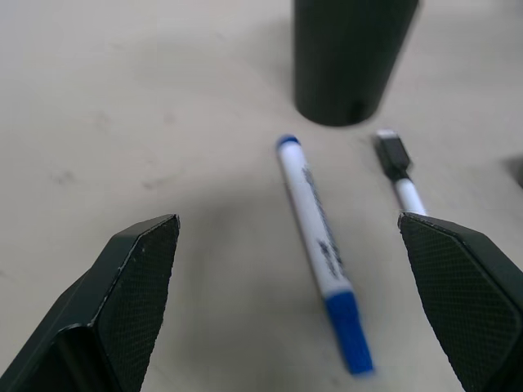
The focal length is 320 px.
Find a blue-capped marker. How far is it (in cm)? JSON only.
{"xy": [319, 254], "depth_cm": 14.3}
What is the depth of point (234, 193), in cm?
17.6
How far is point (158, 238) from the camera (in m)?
0.09
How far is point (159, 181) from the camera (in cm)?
18.0
